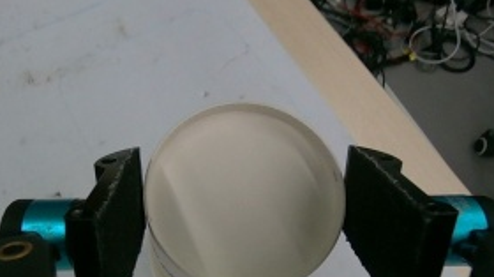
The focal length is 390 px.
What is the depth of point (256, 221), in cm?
10.9
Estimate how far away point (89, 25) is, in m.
0.374
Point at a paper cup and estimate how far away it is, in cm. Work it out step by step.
Pixel: (246, 196)
Edges: (148, 226), (344, 202)
Apparent size = sqrt((344 - 148)^2 + (226 - 202)^2) = 197 px
True size: about 5.5 cm
Distance = focal length * true size / apparent size = 390 * 5.5 / 197 = 10.9 cm
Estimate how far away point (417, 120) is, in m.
1.119
